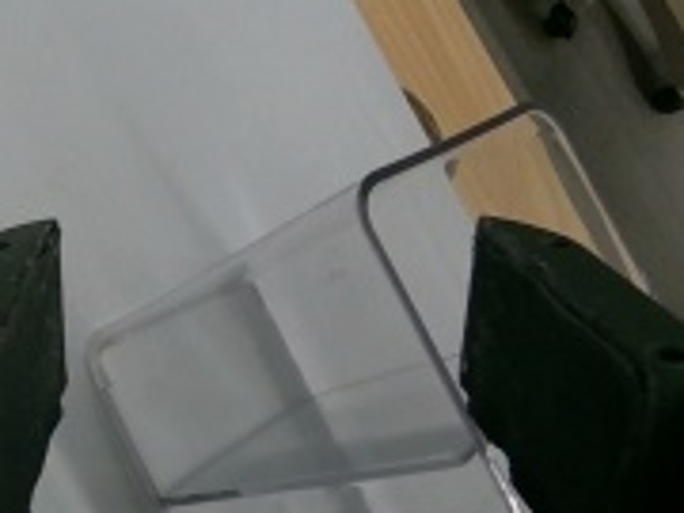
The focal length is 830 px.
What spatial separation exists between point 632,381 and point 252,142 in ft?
0.62

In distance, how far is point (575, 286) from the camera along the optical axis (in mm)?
89

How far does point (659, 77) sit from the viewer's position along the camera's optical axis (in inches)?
74.74

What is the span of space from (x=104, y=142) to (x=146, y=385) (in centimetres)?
6.7

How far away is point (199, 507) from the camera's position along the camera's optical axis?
0.668ft

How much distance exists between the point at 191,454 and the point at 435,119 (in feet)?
0.65

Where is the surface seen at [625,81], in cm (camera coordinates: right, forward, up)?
(57.9, 184.4, 36.9)

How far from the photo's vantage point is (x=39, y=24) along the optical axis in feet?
0.70

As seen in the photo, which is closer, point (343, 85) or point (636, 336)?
point (636, 336)

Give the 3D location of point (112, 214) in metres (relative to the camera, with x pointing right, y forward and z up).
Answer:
(-0.061, 0.212, 0.011)

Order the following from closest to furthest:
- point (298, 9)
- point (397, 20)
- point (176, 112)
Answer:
point (176, 112) < point (298, 9) < point (397, 20)

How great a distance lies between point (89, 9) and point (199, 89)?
0.132ft

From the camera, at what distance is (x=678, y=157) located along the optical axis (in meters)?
1.88

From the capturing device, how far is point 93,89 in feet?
0.72

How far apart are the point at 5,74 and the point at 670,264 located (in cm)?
167.1

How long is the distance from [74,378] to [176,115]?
86 millimetres

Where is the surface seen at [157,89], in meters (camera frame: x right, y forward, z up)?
(-0.054, 0.235, 0.049)

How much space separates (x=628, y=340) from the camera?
7.9 cm

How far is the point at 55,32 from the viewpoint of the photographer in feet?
0.71

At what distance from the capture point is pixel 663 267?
1.70 meters

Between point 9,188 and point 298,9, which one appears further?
point 298,9

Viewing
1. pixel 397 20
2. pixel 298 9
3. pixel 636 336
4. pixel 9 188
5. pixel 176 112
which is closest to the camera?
pixel 636 336

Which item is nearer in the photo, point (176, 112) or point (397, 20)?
point (176, 112)
